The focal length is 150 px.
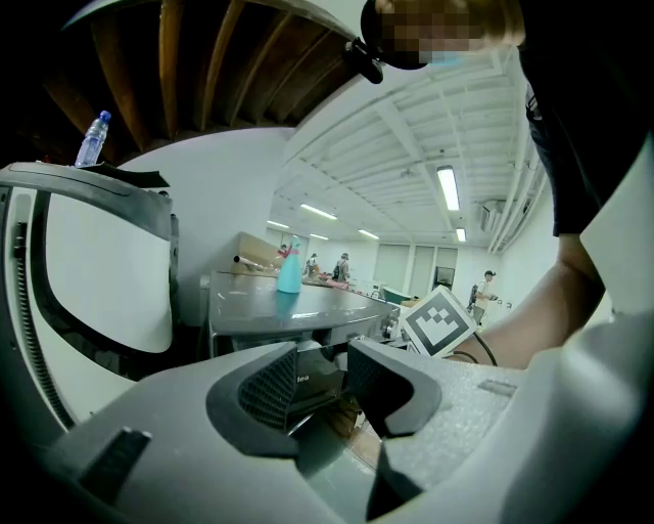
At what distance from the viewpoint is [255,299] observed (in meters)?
0.362

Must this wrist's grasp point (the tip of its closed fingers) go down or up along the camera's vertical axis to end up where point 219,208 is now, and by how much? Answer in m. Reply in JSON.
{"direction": "up", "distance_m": 0.577}

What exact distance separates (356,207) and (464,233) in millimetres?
3001

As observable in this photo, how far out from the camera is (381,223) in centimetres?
466.6

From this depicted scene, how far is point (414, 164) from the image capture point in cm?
168.0

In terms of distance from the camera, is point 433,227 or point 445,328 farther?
point 433,227

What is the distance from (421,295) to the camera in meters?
4.664

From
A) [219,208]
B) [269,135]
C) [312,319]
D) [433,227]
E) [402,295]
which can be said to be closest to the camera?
[312,319]

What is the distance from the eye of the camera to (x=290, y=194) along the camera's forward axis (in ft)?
13.218

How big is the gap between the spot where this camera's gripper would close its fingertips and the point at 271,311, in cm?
23.4

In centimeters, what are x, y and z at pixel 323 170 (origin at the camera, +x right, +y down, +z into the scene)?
(-4.2, -175.5, 268.4)

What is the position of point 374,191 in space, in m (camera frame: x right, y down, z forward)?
(1.047, -1.509, 3.048)

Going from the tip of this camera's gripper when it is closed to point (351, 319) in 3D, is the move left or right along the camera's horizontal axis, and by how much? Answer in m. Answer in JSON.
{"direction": "right", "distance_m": 0.050}

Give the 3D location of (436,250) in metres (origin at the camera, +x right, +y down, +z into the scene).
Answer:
(3.767, -0.406, 4.549)

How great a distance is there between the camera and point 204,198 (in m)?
1.157

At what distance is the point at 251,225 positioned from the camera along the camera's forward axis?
158.5cm

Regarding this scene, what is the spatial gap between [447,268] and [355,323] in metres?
5.824

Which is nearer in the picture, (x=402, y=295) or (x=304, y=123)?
(x=304, y=123)

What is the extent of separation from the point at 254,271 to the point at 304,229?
14.228ft

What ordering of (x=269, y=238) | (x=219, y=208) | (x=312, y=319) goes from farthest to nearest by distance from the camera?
1. (x=269, y=238)
2. (x=219, y=208)
3. (x=312, y=319)

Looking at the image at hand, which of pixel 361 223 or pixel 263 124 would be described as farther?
pixel 361 223

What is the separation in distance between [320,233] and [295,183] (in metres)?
2.130

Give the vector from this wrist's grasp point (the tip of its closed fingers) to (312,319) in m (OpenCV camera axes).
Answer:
(-0.036, 0.065, 0.195)

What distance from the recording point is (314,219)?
4880 millimetres

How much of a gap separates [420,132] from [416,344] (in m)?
2.279

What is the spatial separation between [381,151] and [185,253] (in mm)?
2686

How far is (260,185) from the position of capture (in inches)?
61.20
